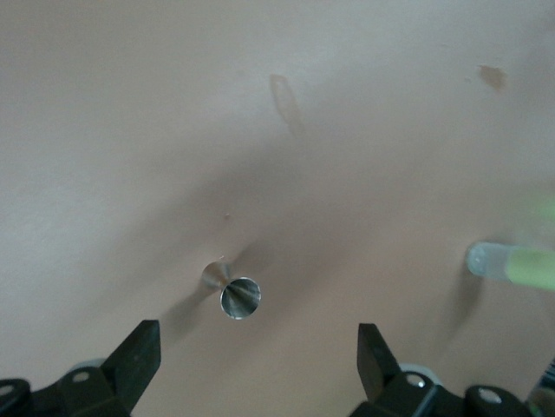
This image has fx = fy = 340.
Q: left or right to line up w/ the small silvery hourglass-shaped metal jigger at (236, 290)?
A: I'm going with left.
Q: Forward gap along the gripper's axis between gripper tips and the small silvery hourglass-shaped metal jigger at (236, 290)?
A: 0.241 meters ahead.
